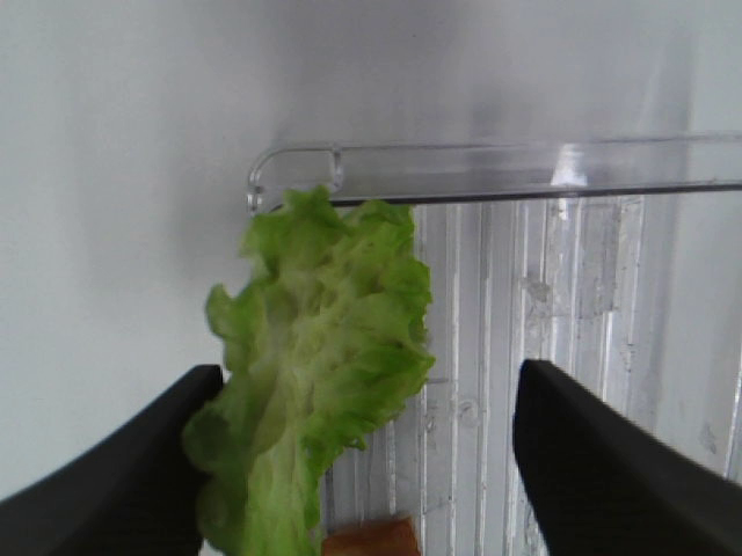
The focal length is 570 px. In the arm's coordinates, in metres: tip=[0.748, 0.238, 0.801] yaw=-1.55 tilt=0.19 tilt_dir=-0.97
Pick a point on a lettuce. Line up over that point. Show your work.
Lettuce: at (336, 387)
Going straight down, the gripper lands at: (341, 322)
Offset right in the picture: about 0.000 m
Offset up in the picture: about -0.024 m
Picture right, in the arm's axes = (cos(yaw), sin(yaw)) = (cos(-1.55), sin(-1.55)) = (0.021, -1.000)
Picture up, in the arm's axes = (-sin(yaw), cos(yaw)) = (1.000, 0.021)
Move = offset right * picture right + offset up * picture up = 0.000 * (0.021, -1.000) + (-0.024) * (1.000, 0.021) = (-0.024, -0.001) m
New position = tip + move = (0.748, 0.238) + (-0.024, -0.001) = (0.724, 0.237) m
Distance to move = sqrt((-0.024)^2 + (-0.001)^2) = 0.024 m
Lined up already (within 0.02 m)? 0.024 >= 0.02, so no
